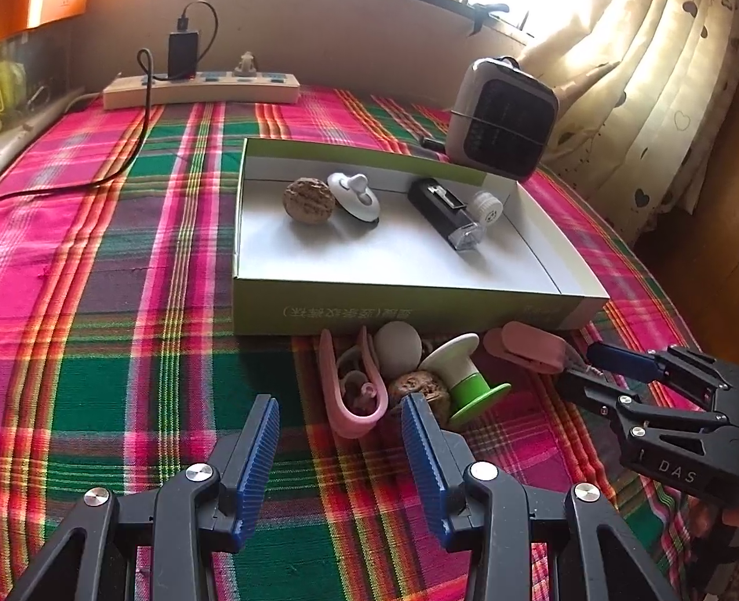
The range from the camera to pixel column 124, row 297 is 150 mm.
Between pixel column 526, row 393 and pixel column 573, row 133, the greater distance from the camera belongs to pixel column 573, row 133.
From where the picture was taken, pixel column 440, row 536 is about 67 mm away.
